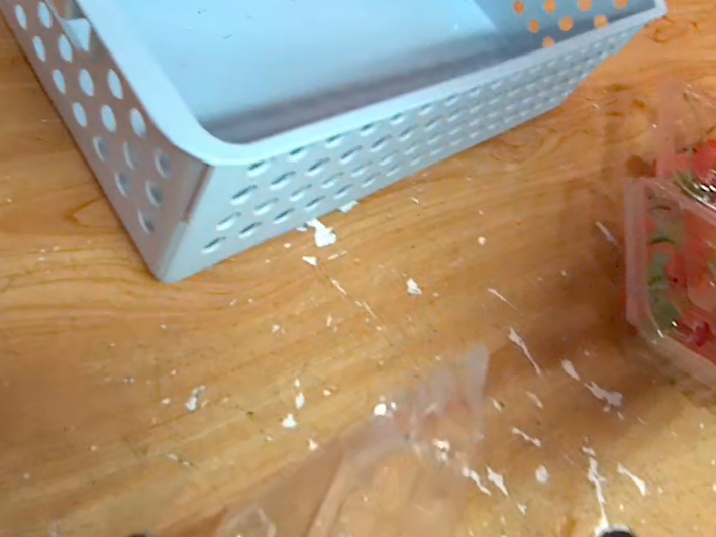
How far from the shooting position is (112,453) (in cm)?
21.1

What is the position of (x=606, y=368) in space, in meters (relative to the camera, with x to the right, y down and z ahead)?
(0.113, 0.041, 0.311)

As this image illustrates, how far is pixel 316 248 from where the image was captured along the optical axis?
27.5 centimetres

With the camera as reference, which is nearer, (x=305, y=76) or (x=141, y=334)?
(x=141, y=334)

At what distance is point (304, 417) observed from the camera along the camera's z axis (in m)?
0.24

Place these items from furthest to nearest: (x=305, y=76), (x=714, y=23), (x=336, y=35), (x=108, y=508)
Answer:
(x=714, y=23), (x=336, y=35), (x=305, y=76), (x=108, y=508)

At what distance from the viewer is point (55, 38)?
0.22m

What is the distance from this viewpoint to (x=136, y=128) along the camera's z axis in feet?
0.67

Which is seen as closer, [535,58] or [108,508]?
[108,508]

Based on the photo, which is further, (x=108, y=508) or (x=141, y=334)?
(x=141, y=334)

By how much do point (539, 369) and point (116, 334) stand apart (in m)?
0.17

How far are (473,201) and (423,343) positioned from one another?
0.273 feet

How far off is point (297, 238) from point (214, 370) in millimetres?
63

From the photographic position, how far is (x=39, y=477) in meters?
0.20

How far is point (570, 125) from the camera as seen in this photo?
0.39 meters

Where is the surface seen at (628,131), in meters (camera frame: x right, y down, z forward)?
(0.172, -0.083, 0.418)

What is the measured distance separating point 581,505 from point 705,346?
0.291ft

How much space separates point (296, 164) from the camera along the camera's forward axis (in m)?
0.21

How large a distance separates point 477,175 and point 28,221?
203 mm

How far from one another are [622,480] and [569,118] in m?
0.20

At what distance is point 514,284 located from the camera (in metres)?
0.31

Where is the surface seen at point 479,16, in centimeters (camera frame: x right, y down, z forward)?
(7.5, -14.5, 39.8)

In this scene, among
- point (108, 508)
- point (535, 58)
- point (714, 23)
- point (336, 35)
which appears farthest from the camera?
point (714, 23)
